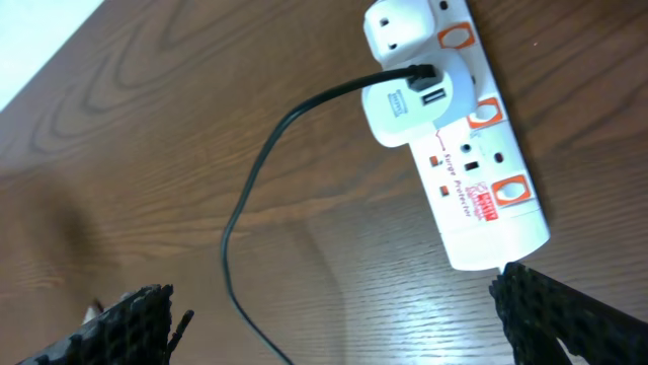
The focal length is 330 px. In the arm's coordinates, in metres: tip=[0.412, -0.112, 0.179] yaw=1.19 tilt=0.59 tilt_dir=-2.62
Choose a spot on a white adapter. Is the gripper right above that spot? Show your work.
White adapter: pixel (441, 115)
Going straight down, the gripper lands at: (433, 208)
Error right in the image: about 0.014 m
Error up in the image: about 0.067 m
Image right, in the arm's axes = (cos(yaw), sin(yaw)) = (cos(1.19), sin(1.19)) = (0.372, 0.928)
Image up, in the arm's axes = (-sin(yaw), cos(yaw)) = (-0.928, 0.372)
Move = error right * image right + error up * image up = 0.014 * (0.372, 0.928) + 0.067 * (-0.928, 0.372) = (-0.057, 0.038) m
Goal = tip + move = (0.412, -0.112) + (-0.057, 0.038) = (0.355, -0.074) m
Distance to move = sqrt((-0.057)^2 + 0.038^2) = 0.069 m
Lined up (within 0.02 m)? 0.069 >= 0.02, so no
